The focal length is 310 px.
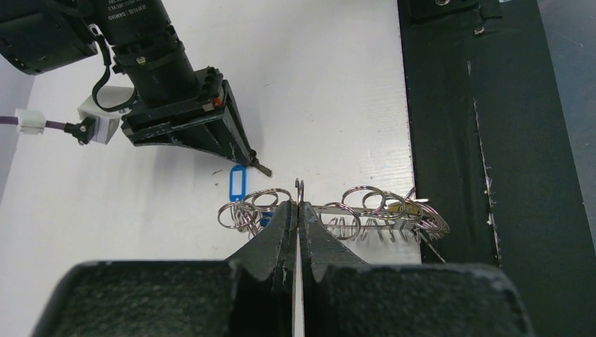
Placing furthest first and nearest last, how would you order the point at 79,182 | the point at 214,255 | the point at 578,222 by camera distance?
the point at 79,182, the point at 214,255, the point at 578,222

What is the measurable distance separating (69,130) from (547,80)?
0.46m

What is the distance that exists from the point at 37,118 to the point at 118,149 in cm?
18.0

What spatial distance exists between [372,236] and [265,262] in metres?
0.24

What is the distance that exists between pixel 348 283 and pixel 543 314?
11.76 inches

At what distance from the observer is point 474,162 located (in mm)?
285

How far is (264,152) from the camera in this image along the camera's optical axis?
372 millimetres

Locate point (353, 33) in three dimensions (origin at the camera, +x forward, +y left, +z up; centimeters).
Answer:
(36.8, -6.2, 16.8)

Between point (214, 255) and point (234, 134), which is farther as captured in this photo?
point (214, 255)

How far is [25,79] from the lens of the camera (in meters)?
0.59

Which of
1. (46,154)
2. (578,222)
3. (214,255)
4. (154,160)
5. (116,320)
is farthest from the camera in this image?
(46,154)

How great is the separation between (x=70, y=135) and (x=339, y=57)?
0.48 metres

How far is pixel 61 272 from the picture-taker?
448mm

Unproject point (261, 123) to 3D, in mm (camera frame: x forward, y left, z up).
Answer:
(383, 51, 60)

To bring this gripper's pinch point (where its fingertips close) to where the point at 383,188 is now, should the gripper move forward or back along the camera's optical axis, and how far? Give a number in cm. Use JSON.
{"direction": "forward", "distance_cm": 16.1}

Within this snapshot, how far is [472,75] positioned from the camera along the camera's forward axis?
1.000ft

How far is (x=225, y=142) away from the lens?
32.9 centimetres

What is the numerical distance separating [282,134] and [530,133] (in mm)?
250

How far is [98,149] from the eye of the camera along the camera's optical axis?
48.4 centimetres

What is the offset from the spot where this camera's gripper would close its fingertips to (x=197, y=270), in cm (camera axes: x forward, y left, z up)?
(-11.6, 1.0, 0.7)

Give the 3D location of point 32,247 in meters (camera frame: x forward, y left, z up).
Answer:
(0.484, 0.433, -0.122)

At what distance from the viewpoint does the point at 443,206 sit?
28.6cm

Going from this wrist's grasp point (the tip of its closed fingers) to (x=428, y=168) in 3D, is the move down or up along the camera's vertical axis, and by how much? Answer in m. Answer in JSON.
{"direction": "up", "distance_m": 0.021}

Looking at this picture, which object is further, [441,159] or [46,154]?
[46,154]

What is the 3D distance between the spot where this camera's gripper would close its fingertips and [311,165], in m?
0.20

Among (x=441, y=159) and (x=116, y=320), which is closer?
(x=116, y=320)

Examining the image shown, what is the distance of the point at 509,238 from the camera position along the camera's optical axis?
0.856 ft
